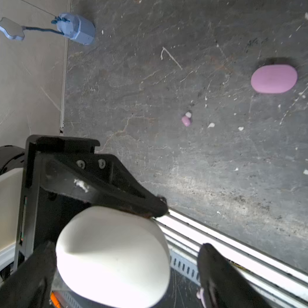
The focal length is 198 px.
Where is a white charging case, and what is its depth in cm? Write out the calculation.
Position in the image: (113, 258)
Opposite edges: (56, 242), (170, 274)
Apparent size = sqrt((170 - 56)^2 + (274 - 242)^2) = 118 px
Physical size ≈ 6.2 cm
Distance = focal length * physical size / apparent size = 198 * 6.2 / 118 = 10.4 cm
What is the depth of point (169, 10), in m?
0.430
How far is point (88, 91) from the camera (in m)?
0.600
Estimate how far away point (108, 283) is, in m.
0.099
